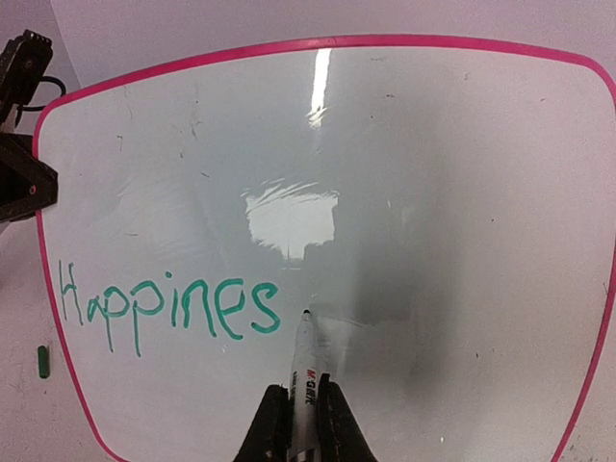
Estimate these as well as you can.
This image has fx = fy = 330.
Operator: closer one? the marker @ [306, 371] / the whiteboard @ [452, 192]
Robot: Going with the marker.
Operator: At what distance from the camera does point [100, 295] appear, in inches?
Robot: 6.9 inches or so.
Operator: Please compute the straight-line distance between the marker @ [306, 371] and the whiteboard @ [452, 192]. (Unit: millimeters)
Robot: Looks like 97 millimeters.
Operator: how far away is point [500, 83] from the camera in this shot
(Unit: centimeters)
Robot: Around 12.3 centimeters.
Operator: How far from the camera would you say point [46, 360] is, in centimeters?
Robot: 29.7 centimeters.
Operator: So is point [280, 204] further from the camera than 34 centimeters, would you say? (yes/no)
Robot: no
